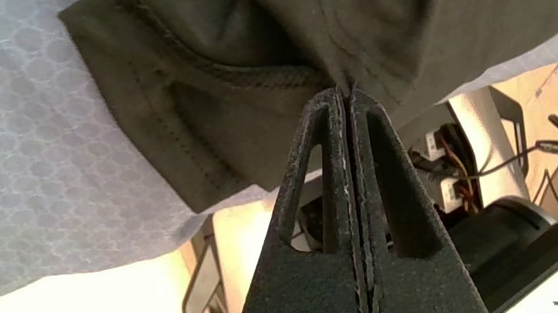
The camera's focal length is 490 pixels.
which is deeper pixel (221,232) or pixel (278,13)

pixel (221,232)

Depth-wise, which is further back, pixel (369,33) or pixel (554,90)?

pixel (554,90)

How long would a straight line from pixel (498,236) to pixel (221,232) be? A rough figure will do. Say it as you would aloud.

twelve inches

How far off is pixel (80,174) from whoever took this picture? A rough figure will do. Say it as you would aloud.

six inches

